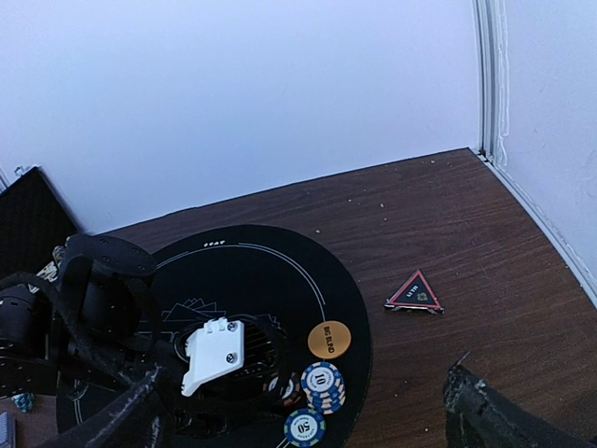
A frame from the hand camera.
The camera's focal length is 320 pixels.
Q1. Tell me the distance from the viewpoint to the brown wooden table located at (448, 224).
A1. About 0.426 m.

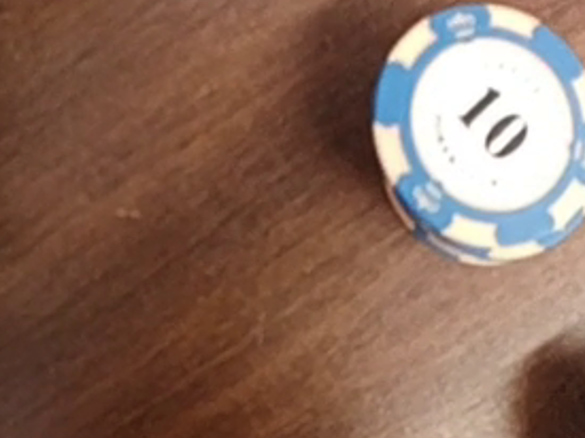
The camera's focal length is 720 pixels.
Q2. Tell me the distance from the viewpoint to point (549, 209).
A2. About 0.113 m.

